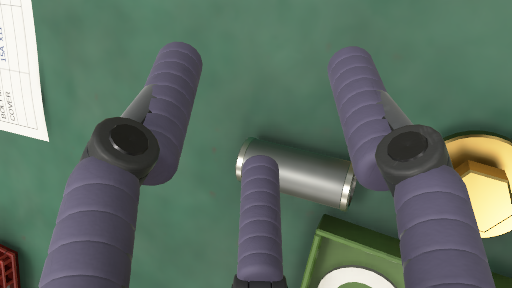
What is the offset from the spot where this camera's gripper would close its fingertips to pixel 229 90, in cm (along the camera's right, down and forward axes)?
(-2.0, -2.8, 14.1)

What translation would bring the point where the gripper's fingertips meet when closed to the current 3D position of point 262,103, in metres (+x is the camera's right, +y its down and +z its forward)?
(0.002, -0.019, 0.135)

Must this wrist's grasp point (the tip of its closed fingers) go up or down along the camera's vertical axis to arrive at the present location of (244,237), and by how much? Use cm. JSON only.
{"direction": "down", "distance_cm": 3.5}

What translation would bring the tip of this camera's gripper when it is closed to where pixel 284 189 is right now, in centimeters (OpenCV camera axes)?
(1.5, 3.3, 11.8)

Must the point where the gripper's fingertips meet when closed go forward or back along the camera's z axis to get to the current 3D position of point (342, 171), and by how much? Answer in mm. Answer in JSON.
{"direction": "forward", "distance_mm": 106}

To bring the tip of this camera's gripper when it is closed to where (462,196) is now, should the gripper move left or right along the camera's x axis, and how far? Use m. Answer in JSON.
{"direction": "right", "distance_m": 0.036}

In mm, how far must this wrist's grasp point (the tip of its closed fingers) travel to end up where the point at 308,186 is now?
117

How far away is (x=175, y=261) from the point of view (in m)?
0.339

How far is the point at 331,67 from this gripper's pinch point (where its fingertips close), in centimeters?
2.7

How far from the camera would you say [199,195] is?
1.010ft

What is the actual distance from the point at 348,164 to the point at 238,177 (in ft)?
0.220

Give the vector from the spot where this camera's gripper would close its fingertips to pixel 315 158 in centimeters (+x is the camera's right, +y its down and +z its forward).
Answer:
(3.3, 1.5, 11.4)

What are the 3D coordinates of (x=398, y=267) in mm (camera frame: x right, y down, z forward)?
(90, 78, 263)

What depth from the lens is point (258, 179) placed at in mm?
144

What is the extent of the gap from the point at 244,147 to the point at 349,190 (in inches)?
2.65

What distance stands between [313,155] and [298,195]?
0.025 metres

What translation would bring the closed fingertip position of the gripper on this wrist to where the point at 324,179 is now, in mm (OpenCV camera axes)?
(37, 26, 106)

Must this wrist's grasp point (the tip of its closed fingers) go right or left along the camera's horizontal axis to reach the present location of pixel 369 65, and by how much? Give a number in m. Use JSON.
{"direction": "right", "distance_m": 0.029}

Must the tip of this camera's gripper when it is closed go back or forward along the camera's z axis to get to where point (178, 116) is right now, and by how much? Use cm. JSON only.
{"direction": "back", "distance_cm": 3.0}

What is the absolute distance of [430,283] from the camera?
2.59 inches
